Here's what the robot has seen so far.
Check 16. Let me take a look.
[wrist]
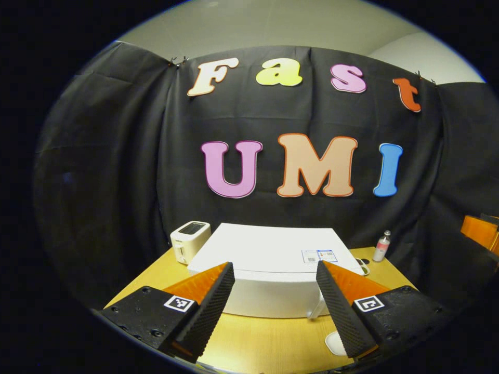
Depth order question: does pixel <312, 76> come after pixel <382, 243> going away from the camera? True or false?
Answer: true
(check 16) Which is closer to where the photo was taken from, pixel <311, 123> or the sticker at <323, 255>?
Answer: sticker at <323, 255>
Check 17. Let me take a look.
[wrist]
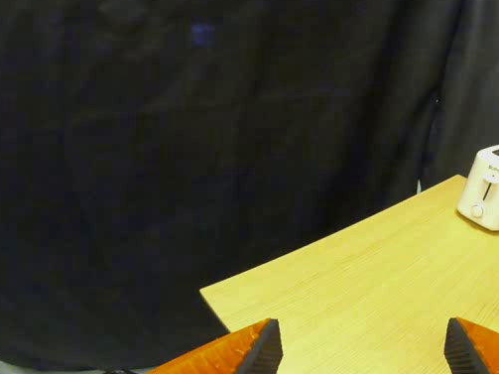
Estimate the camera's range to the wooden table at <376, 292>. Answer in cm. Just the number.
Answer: 36.9
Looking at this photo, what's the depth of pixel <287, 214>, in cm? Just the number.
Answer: 69.1
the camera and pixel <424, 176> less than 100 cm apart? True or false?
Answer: true
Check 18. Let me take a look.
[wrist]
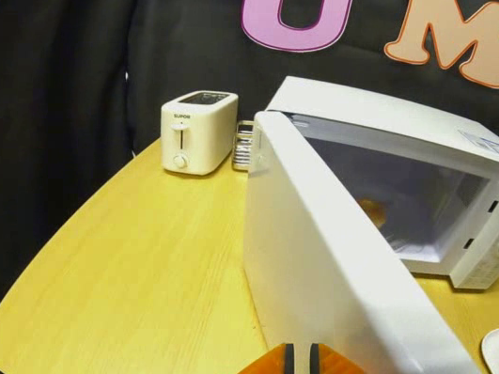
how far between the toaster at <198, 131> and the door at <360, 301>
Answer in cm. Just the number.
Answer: 51.4
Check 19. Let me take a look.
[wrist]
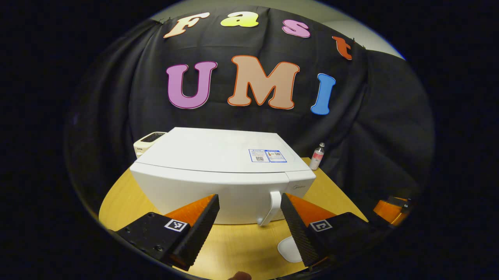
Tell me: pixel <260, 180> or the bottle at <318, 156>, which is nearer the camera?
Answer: pixel <260, 180>
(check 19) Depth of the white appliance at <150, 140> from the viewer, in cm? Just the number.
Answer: 44.0
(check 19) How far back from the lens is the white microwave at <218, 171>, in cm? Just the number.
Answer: 20.7
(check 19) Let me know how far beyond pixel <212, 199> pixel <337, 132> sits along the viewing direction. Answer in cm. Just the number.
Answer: 57.9
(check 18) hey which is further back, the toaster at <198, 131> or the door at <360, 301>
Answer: toaster
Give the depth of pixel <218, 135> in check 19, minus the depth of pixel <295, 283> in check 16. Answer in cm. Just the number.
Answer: 10.6
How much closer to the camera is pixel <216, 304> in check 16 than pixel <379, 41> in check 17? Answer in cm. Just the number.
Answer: 49.4
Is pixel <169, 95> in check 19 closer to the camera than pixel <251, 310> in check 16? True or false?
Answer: false
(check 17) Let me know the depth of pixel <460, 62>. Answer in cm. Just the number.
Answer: 63.1
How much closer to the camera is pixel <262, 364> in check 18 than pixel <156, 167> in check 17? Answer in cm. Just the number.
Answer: 42.5
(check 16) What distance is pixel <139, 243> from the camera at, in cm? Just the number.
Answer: 69.8
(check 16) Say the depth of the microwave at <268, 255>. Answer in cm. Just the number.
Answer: 35.6
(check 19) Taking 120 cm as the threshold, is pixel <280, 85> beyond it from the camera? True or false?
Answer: false
